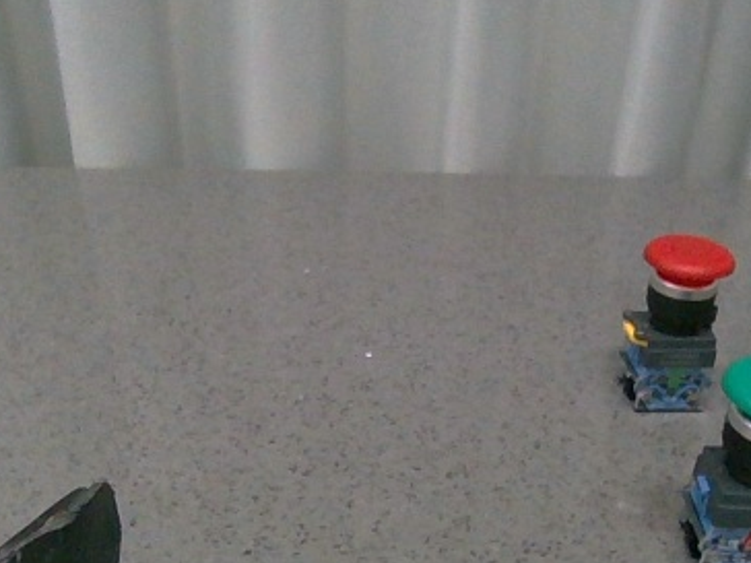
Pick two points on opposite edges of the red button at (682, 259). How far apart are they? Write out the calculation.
Actual span ≈ 3.7 cm
Edges: (644, 254), (736, 267)
Span in pixels = √((736 - 644)² + (267 - 254)²) = 93 px
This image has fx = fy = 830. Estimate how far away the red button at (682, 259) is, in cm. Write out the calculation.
Distance from the camera = focal length × actual span / span in pixels = 830 × 3.7 / 93 = 33.0 cm
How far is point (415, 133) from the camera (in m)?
0.66
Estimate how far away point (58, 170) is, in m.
0.68
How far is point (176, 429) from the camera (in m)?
0.37
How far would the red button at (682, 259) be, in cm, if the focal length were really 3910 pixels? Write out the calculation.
Distance from the camera = focal length × actual span / span in pixels = 3910 × 3.7 / 93 = 155.6 cm
